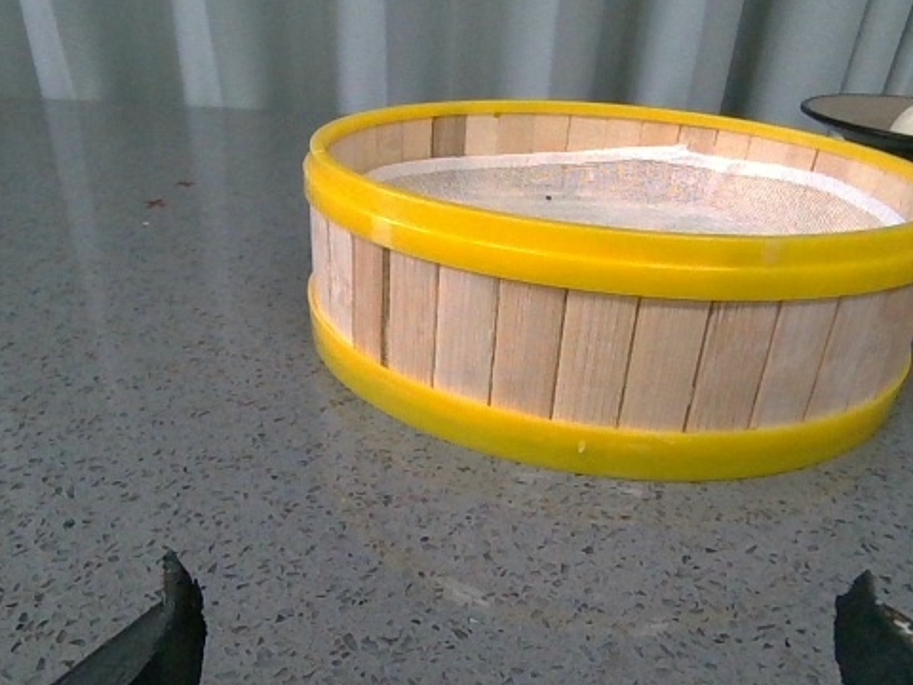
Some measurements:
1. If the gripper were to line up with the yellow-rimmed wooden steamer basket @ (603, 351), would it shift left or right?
That's right.
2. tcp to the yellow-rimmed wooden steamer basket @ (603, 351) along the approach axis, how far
4.2 in more.
